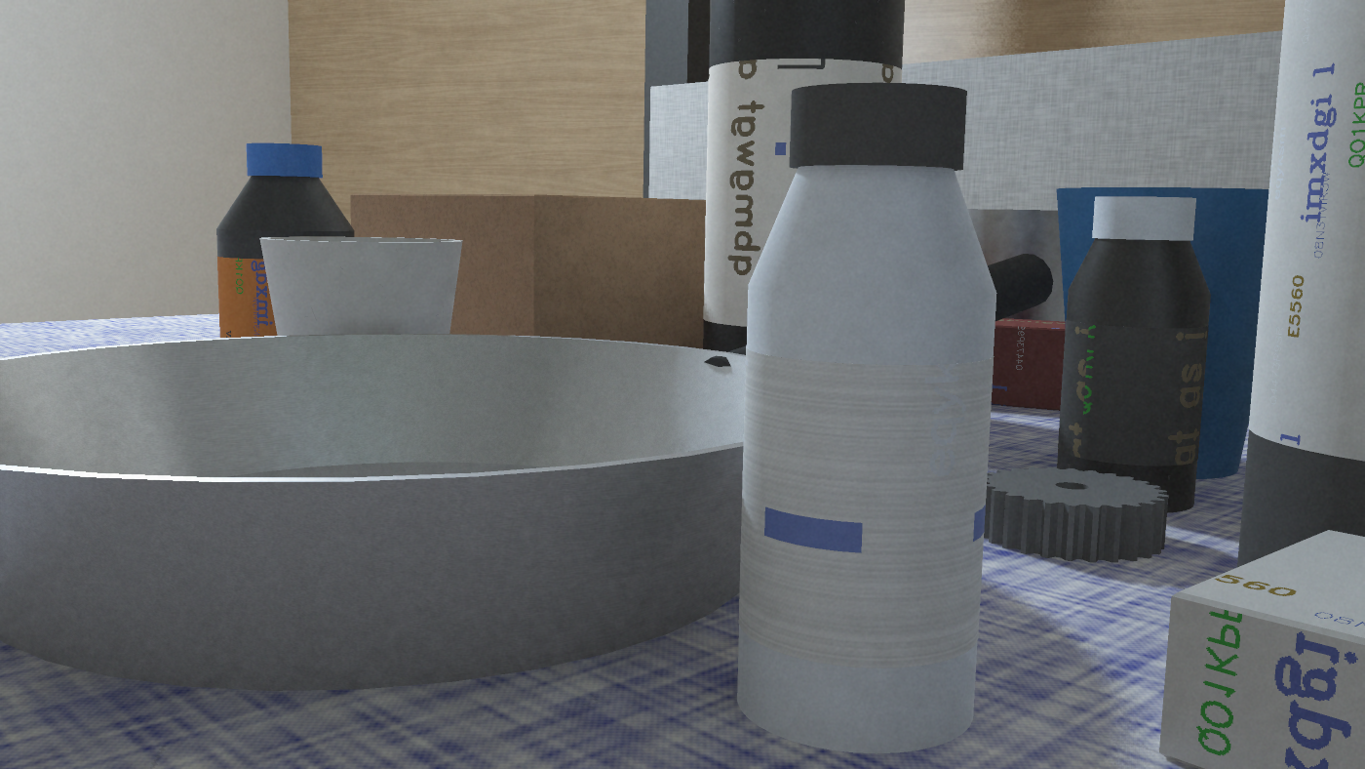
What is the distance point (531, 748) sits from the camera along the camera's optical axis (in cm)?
20.2

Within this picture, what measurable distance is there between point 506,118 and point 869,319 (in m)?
3.54

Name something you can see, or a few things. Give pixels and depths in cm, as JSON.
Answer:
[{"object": "bottle", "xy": [1137, 347], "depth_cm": 36.8}, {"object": "pan", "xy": [374, 541], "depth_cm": 20.5}]

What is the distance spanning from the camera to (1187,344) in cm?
36.9

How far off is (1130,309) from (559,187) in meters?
3.28

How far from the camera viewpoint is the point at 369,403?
414mm

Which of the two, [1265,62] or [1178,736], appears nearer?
[1178,736]

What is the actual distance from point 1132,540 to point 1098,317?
3.24 inches

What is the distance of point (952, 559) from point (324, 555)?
10.6 centimetres

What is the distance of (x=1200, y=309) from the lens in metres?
0.37

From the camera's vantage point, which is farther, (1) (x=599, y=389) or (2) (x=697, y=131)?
(2) (x=697, y=131)

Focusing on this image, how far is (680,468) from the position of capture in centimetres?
22.3

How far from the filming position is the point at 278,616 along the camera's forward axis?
213 mm

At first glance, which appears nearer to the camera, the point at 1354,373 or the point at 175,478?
the point at 175,478

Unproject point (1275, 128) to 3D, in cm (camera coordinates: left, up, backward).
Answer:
(-13.9, 6.0, -28.2)

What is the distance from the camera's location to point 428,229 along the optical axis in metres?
0.64

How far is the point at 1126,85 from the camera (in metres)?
0.94

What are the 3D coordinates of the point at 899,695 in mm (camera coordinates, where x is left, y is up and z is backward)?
(-36, -52, -202)
